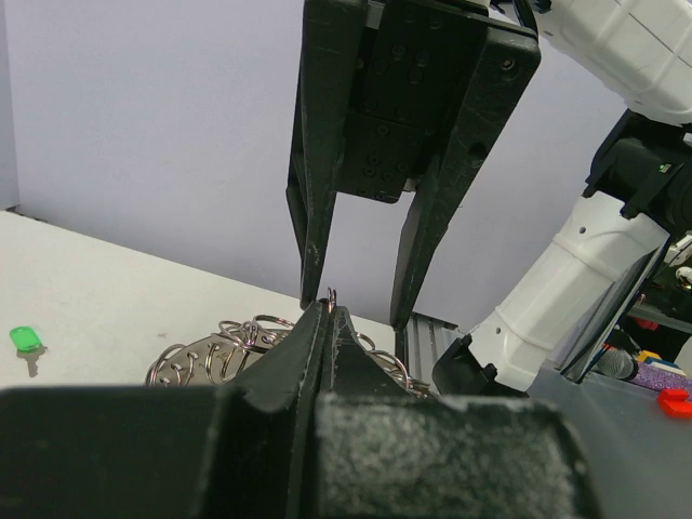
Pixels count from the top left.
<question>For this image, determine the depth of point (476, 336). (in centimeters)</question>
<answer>About 43.6 cm.</answer>
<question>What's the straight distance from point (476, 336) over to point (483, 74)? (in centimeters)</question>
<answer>About 32.7 cm.</answer>
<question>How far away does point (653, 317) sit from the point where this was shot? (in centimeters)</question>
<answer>About 114.8 cm.</answer>
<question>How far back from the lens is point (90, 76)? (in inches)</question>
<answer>About 26.0 in.</answer>
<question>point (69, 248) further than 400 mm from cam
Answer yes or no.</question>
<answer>Yes.</answer>
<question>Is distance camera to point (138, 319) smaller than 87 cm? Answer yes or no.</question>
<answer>Yes.</answer>
